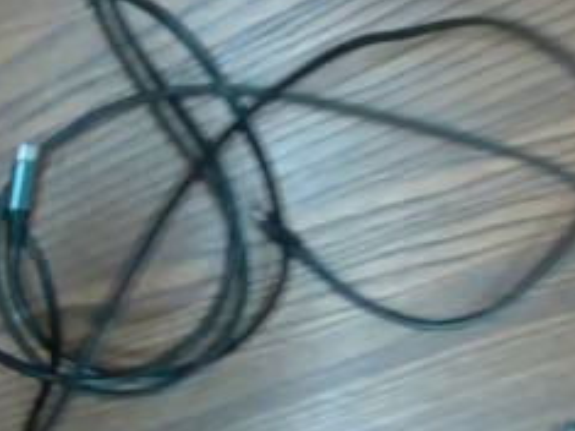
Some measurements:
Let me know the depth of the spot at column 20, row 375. Its depth is about 14.3 in.
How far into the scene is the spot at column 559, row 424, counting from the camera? Somewhere near 15.6 in.
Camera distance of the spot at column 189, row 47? Looks like 14.6 in.
